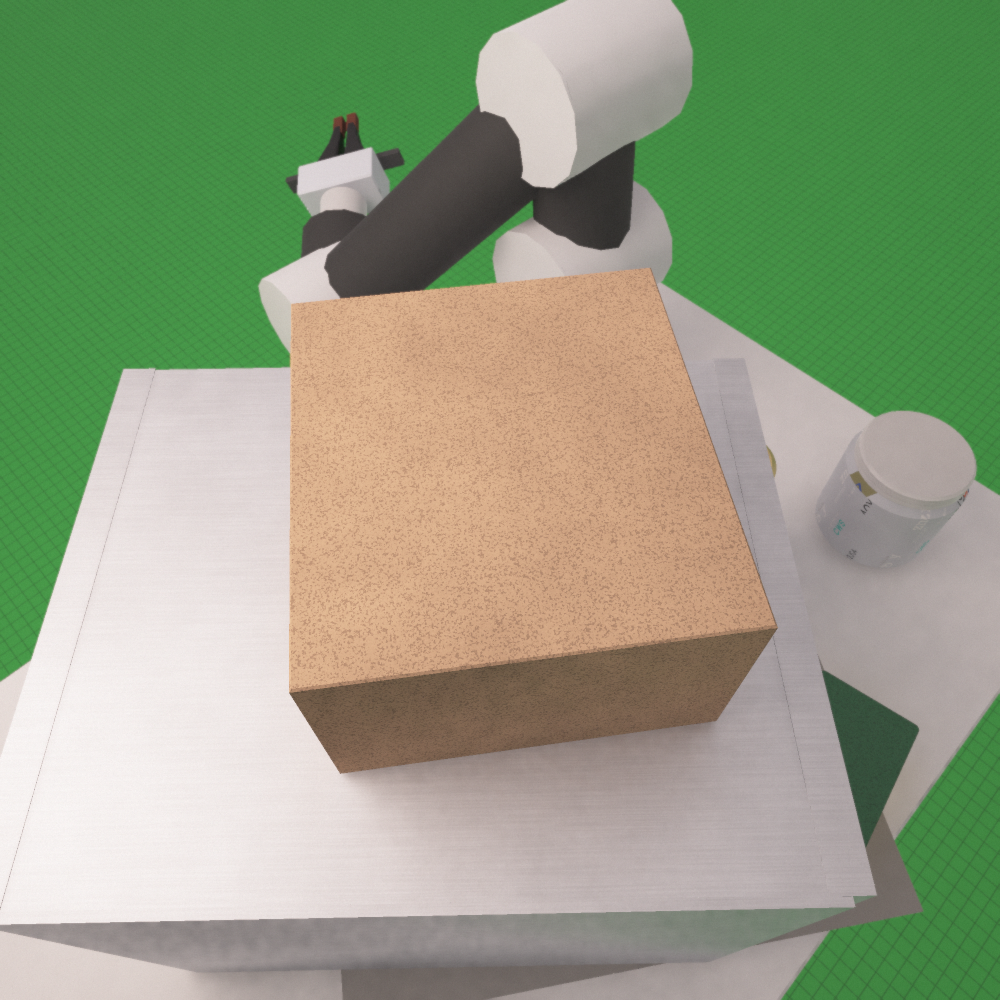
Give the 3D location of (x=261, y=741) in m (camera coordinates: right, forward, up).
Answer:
(-0.093, 0.320, -0.095)

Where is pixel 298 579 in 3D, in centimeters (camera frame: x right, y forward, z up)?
(-6.4, 25.8, -2.5)

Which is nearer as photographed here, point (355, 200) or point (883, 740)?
point (883, 740)

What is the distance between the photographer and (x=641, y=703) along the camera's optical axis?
29.1cm

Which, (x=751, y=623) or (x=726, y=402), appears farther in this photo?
(x=726, y=402)

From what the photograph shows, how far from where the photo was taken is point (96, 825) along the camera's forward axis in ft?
0.99

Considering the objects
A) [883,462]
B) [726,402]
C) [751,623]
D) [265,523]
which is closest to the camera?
[751,623]

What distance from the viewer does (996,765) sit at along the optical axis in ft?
4.55

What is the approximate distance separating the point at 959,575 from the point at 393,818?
526mm

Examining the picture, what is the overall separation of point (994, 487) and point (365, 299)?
174.8 centimetres

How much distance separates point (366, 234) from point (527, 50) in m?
0.19

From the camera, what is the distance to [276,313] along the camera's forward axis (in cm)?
67.1

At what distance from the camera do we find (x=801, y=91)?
2.51 m

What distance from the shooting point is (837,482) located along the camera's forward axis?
0.62 metres

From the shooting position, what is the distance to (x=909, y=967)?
48.17 inches

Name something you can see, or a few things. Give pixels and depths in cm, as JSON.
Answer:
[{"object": "jar", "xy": [895, 488], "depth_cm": 56.9}]

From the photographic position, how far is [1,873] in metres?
0.29

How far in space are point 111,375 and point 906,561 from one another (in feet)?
5.83
